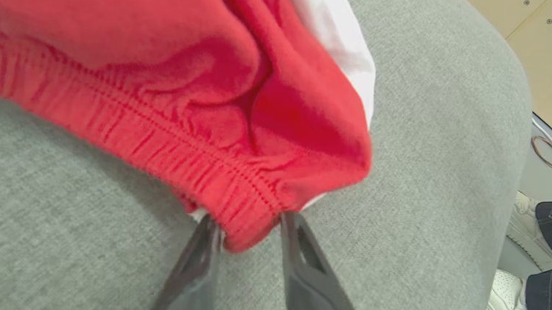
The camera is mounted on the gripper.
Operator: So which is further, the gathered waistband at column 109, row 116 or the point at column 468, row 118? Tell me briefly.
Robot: Farther: the point at column 468, row 118
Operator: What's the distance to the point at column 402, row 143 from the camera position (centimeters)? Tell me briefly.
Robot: Looks like 20.2 centimetres.
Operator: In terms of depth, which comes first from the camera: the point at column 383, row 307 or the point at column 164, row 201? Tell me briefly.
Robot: The point at column 164, row 201.
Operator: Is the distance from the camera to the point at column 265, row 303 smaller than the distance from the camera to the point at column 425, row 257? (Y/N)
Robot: Y
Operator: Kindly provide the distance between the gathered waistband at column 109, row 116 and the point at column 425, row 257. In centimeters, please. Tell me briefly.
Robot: About 14.6 centimetres.
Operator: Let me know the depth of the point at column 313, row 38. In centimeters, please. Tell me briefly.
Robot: 12.3 centimetres, roughly.
